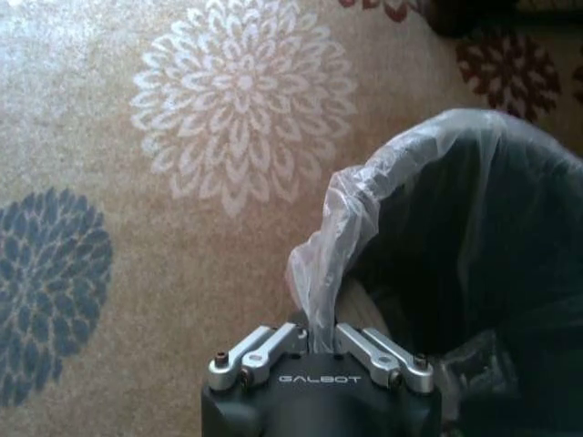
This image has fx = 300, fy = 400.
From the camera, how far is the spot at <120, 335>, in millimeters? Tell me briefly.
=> Close to 477 millimetres.
